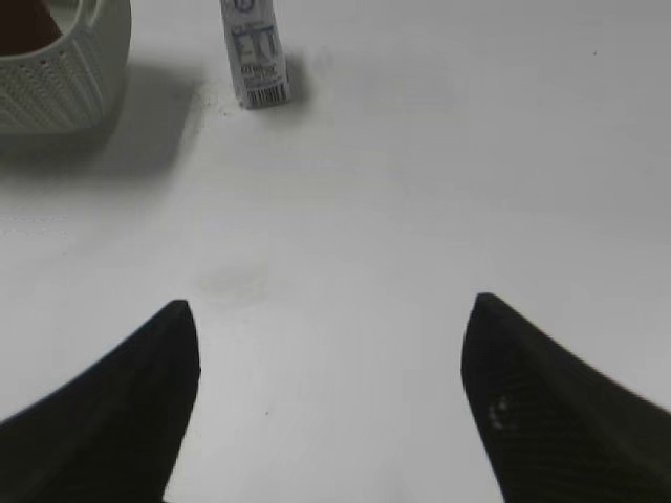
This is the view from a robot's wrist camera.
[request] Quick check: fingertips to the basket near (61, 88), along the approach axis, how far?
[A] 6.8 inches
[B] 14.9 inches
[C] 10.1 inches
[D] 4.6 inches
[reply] [C]
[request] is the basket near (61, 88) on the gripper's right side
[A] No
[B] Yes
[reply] [A]
